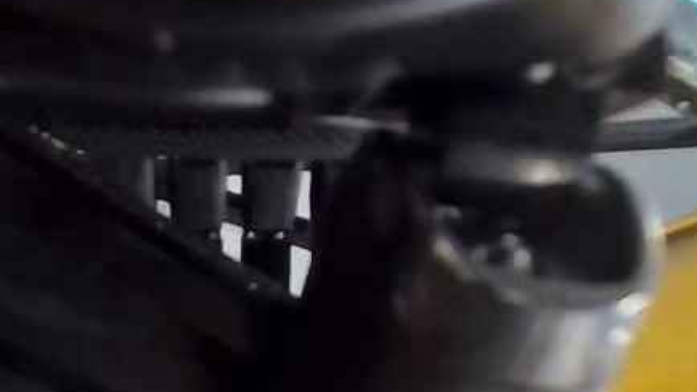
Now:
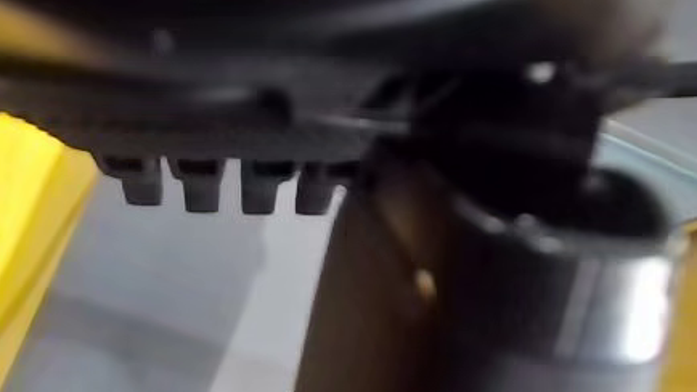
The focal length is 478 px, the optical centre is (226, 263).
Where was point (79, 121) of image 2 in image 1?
on the gripper
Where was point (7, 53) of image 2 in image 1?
on the gripper
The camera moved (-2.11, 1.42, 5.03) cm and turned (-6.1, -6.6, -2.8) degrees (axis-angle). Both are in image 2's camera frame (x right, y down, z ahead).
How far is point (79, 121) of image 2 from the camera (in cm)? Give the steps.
Same point in image 1: it moves with the camera, so can't triangulate
Depth by eye: about 6.3 cm
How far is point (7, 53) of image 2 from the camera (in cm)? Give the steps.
Same point in image 1: it moves with the camera, so can't triangulate
Depth by eye: about 5.0 cm
